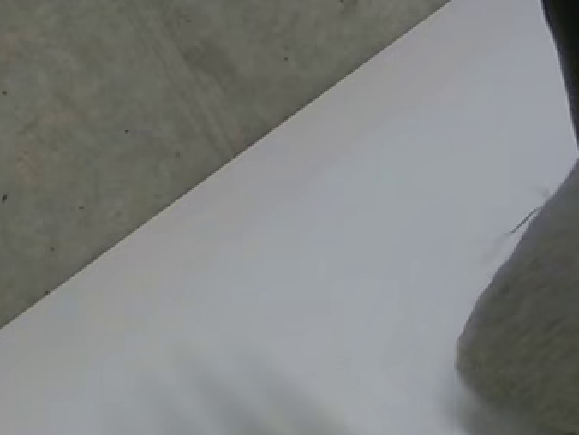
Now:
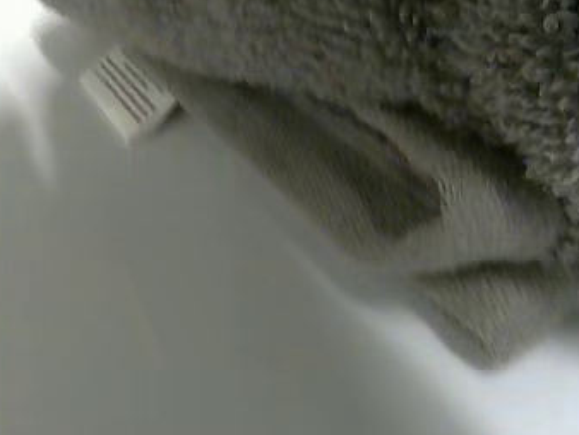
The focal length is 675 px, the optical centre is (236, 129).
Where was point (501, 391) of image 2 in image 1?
out of view
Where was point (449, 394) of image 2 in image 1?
out of view
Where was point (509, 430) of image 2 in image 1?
out of view
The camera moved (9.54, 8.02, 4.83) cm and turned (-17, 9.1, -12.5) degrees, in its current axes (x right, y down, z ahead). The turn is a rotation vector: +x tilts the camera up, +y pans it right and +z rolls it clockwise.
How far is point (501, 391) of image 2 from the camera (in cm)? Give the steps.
Match in image 1: out of view, so can't triangulate
Depth ≈ 16.6 cm
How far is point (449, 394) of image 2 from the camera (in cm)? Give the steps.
Match in image 1: out of view, so can't triangulate
Depth ≈ 16.7 cm
